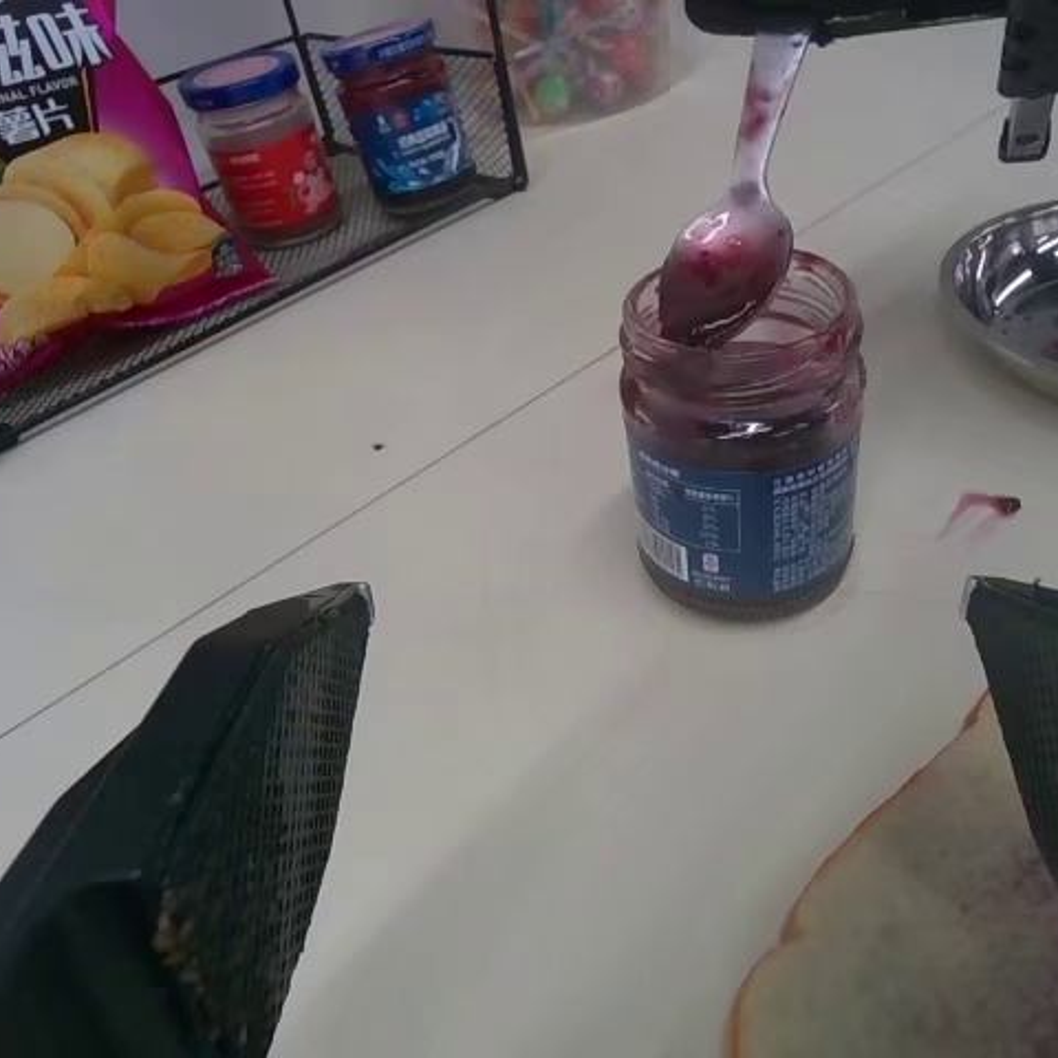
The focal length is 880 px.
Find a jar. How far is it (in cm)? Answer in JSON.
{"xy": [743, 428], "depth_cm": 19.2}
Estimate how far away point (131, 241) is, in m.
0.363
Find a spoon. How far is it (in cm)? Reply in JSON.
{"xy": [728, 258], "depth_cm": 18.5}
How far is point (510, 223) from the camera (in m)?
0.460
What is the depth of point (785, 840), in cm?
18.7
